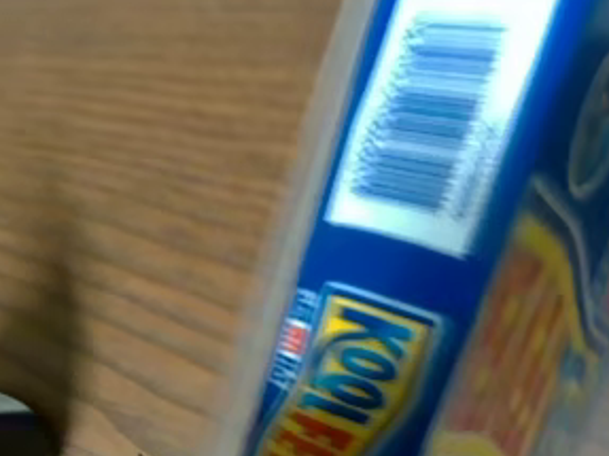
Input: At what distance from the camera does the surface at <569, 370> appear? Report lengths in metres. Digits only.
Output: 0.136
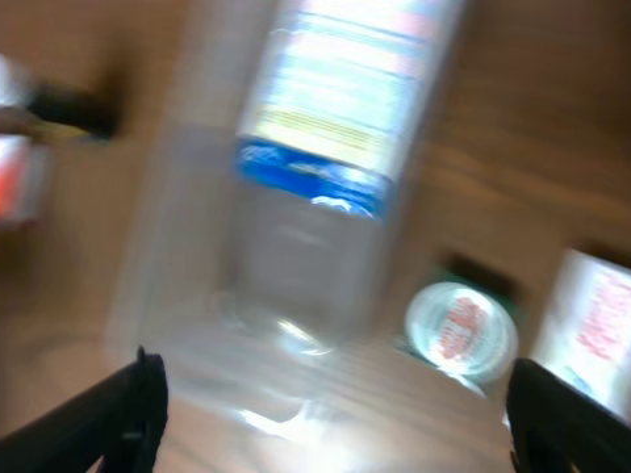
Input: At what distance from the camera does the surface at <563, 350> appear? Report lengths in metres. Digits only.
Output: 0.258
